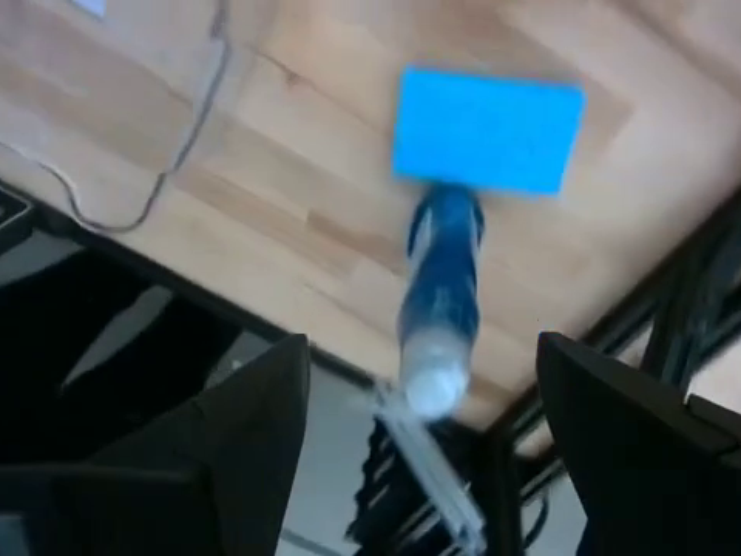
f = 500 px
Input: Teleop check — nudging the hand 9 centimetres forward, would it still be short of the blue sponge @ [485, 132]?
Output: yes
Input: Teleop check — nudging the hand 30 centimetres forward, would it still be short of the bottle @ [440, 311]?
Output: no
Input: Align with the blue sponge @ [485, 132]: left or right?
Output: right
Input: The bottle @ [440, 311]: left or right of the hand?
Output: right
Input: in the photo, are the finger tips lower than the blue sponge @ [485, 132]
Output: yes
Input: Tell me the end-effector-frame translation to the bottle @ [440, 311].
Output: right 1.3 centimetres; down 3.9 centimetres; forward 11.1 centimetres
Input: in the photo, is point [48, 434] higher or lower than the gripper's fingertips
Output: lower
